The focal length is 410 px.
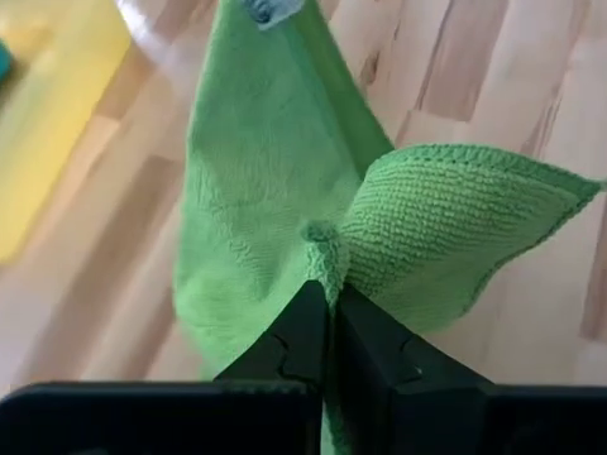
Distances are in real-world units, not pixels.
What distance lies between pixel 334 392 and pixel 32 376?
255 millimetres

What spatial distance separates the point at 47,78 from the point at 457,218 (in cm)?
40.0

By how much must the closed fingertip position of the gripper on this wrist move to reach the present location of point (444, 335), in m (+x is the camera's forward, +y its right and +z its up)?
(0.121, 0.071, -0.041)

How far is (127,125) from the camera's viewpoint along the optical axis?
33.2 centimetres

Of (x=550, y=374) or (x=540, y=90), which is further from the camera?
(x=540, y=90)

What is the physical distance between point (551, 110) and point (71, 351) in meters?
0.356

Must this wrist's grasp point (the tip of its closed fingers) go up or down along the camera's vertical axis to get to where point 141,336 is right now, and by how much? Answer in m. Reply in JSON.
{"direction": "down", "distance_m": 0.050}

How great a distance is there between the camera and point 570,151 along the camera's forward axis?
26.3 centimetres

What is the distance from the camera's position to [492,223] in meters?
0.108

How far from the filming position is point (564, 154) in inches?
10.34

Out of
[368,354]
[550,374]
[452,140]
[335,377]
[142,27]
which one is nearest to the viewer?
[368,354]

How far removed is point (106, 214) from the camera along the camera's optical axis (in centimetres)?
30.0

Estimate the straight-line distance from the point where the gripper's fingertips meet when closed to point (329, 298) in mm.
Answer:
17

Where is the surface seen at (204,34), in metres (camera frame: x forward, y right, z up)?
(0.361, -0.088, 0.171)

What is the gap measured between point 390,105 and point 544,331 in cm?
17.8

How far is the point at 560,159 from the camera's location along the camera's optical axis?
26.1 cm

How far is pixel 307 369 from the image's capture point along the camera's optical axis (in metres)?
0.062

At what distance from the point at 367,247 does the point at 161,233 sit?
0.692 ft

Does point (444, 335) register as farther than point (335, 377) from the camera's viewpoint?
Yes

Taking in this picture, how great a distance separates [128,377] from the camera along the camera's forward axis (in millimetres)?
248

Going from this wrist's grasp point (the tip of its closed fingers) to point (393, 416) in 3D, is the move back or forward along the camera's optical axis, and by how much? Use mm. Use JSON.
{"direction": "back", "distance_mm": 50}

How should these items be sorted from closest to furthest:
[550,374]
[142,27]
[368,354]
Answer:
[368,354]
[550,374]
[142,27]

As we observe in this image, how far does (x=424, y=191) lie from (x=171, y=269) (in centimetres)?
20.8

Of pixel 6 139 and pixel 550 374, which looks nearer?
pixel 550 374

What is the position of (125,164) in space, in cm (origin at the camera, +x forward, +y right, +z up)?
(31.6, -13.8, 4.9)

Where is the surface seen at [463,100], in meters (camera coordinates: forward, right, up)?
(0.291, 0.113, 0.090)

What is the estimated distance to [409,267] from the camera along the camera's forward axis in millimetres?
112
